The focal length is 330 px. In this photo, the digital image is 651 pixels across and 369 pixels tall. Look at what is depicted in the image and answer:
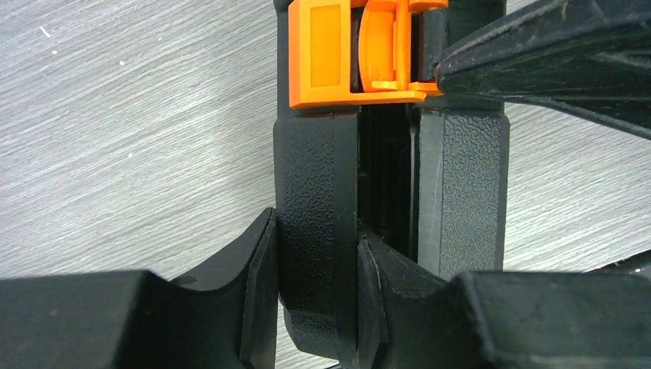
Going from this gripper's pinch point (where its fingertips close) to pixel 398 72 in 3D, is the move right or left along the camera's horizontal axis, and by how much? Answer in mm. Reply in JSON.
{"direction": "right", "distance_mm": 27}

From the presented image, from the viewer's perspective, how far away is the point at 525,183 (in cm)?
25.1

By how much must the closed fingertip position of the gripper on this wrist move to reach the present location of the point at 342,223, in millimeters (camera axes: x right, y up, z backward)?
(9, 5, 34)

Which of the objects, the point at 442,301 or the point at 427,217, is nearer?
the point at 442,301

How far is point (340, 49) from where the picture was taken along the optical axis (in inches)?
4.33

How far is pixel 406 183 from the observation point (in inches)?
4.73

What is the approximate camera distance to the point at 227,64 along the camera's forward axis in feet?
0.841

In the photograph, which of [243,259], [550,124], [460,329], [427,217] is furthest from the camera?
[550,124]

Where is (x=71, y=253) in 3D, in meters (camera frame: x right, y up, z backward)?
(-0.207, -0.055, -0.268)

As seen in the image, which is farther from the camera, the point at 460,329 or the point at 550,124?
the point at 550,124

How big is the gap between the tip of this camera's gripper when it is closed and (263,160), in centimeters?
12.4

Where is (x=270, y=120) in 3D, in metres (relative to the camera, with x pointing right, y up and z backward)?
(-0.042, 0.050, -0.257)

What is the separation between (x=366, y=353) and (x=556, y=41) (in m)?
0.095

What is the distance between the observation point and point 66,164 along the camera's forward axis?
0.265 m

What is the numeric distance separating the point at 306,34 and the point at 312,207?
0.060m

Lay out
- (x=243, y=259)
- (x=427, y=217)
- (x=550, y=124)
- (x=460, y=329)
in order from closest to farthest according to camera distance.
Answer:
(x=460, y=329), (x=243, y=259), (x=427, y=217), (x=550, y=124)

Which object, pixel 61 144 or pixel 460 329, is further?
pixel 61 144

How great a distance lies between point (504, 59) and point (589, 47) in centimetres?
1.6

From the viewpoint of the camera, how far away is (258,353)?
3.54 inches

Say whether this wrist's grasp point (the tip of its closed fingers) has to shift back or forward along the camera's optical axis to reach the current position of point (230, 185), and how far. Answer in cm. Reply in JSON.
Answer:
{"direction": "forward", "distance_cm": 11.1}

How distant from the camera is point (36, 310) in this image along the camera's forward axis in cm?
3.2

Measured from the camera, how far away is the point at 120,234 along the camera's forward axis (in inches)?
10.46

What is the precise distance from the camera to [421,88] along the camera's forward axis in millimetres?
108

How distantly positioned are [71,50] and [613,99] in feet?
1.110

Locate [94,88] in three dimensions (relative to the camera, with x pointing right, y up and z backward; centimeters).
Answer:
(-18.4, 7.7, -26.2)

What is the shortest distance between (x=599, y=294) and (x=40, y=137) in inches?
13.81
